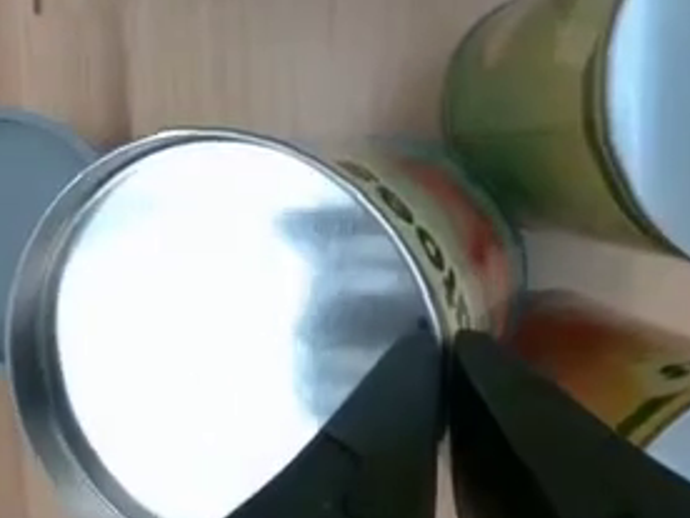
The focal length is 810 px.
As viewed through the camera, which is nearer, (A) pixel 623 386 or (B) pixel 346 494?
(B) pixel 346 494

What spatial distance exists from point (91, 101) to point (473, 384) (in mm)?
199

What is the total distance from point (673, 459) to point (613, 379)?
0.92 inches

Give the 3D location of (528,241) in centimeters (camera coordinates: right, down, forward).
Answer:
(5.2, -0.5, 22.8)

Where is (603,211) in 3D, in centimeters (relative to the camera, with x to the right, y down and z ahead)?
(4.7, -0.9, 14.6)

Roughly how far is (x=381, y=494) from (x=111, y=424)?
7.4cm

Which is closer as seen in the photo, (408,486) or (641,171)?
(408,486)

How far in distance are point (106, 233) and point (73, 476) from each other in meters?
0.038

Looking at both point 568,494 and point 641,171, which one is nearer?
point 568,494

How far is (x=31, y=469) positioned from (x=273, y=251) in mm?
179

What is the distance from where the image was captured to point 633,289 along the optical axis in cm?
23.6

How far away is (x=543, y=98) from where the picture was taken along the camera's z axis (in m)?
0.153

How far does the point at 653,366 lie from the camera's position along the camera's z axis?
0.150 meters

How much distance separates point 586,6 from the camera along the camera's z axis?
0.141 metres

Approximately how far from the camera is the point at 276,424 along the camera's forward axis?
0.123 metres

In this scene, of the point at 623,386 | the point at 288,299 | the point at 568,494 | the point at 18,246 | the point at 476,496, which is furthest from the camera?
the point at 18,246

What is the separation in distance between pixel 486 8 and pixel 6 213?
0.452 ft

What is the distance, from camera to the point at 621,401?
146mm

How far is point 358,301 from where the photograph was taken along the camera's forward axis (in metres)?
0.120

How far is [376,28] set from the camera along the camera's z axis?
21.7cm

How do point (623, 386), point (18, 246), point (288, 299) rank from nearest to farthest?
point (288, 299)
point (623, 386)
point (18, 246)

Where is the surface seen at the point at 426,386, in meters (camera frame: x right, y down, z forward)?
(0.009, 0.014, 0.087)

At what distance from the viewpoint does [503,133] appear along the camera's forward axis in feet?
0.577
